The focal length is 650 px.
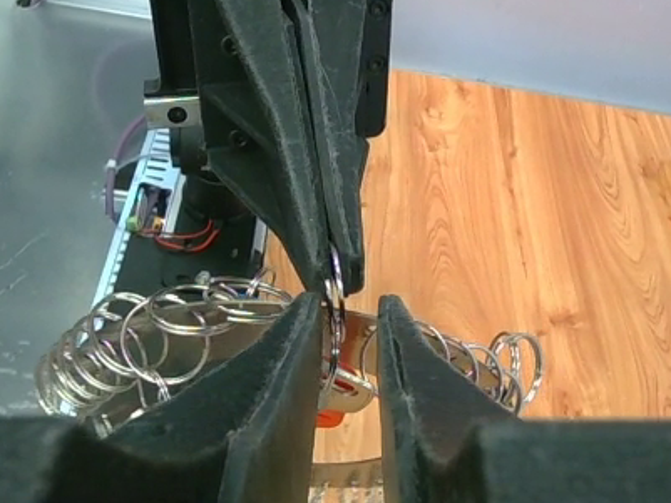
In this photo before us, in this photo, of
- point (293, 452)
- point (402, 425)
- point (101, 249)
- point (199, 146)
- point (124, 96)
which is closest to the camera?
point (402, 425)

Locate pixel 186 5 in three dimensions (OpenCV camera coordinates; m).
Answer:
(-0.044, -0.073, 0.192)

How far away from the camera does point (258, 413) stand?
84mm

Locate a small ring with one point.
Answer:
[333, 304]

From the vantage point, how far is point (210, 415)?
81mm

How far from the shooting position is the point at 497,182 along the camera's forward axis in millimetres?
689

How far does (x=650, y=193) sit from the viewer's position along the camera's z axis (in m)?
0.716

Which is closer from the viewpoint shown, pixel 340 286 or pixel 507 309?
pixel 340 286

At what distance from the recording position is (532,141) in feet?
2.409

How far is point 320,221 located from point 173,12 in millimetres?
88

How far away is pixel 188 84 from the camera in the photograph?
21.1cm

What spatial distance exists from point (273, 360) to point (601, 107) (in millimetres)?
794

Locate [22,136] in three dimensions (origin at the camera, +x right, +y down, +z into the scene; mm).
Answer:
(-294, -109, 626)

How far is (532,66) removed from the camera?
2.716 feet

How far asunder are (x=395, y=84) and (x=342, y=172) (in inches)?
24.78

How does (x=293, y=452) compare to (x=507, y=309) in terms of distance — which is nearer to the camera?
(x=293, y=452)

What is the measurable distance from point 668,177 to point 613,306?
0.723 ft

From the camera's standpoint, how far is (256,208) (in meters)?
0.189
